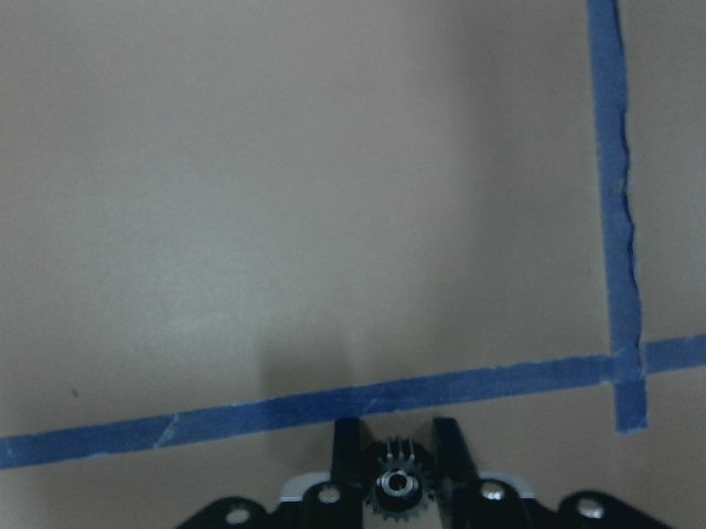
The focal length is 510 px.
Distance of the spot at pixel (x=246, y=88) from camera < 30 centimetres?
Yes
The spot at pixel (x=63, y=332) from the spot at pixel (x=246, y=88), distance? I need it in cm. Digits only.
8.8
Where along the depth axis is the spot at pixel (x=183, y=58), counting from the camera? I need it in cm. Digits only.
13.9
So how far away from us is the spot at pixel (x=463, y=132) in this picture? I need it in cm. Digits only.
14.4
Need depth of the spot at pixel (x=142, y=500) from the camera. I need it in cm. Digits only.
15.6
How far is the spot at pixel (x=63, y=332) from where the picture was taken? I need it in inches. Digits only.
5.8
